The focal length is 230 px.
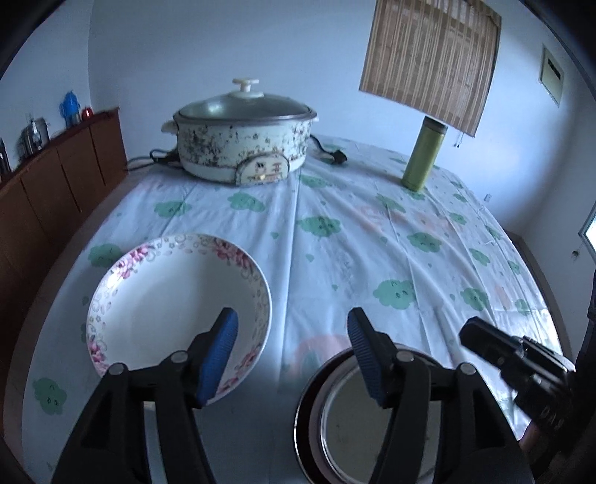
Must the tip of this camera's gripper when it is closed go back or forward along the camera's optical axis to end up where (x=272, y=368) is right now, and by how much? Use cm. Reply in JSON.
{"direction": "forward", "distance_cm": 5.9}

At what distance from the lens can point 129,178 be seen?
1837 millimetres

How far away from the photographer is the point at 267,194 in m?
0.377

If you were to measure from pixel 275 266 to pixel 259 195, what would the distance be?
0.513ft

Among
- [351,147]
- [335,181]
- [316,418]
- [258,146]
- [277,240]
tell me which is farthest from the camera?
[351,147]

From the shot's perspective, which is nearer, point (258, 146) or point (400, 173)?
point (258, 146)

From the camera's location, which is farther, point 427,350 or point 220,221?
point 220,221

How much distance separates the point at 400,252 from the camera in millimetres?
312

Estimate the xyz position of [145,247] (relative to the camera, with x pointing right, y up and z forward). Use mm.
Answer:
(-154, 8, 207)

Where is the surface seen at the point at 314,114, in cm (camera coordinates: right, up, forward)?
(4.5, 27.4, 38.4)

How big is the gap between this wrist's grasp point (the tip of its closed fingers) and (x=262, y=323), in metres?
0.048

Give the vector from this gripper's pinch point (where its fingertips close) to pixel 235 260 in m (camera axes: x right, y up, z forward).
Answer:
(-0.053, 0.029, 0.084)

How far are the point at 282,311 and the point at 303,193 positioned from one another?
0.764ft

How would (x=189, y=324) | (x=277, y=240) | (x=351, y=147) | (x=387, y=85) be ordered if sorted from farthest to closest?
1. (x=387, y=85)
2. (x=351, y=147)
3. (x=277, y=240)
4. (x=189, y=324)

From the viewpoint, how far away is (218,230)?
0.990ft

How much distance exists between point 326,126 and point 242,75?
2.557ft

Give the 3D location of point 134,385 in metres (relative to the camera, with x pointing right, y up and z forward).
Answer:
(-0.059, -0.049, 0.059)

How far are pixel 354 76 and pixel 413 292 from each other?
172.4 centimetres

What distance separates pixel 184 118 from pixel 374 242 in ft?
1.232

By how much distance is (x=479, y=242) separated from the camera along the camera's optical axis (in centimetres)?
38.7

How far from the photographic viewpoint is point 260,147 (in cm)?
33.4

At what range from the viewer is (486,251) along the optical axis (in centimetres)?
36.8

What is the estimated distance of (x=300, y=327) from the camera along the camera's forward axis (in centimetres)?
22.2

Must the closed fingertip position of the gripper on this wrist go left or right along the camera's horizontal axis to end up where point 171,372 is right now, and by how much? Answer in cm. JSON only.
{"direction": "left", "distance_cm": 4.3}

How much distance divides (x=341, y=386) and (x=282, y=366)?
0.258 feet

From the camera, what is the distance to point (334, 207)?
1.230ft

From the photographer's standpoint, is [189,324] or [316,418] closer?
[316,418]
